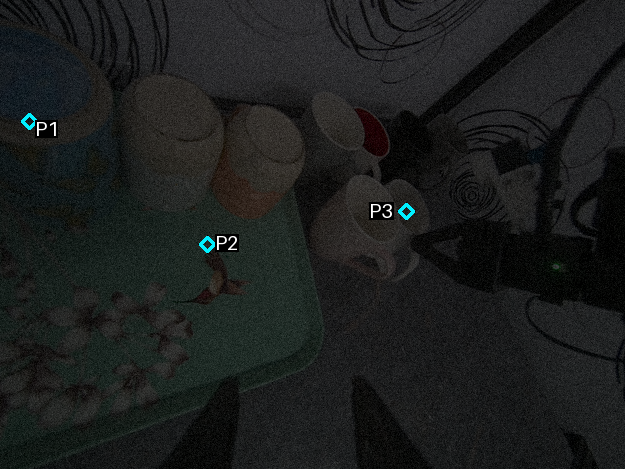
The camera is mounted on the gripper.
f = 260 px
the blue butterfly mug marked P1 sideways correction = 5.9 in to the left.
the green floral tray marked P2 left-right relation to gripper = Left.
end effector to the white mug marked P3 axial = 11.8 in.
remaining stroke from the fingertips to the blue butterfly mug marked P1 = 3.8 in.
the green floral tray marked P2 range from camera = 11.5 in.
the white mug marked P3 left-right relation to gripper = Right.
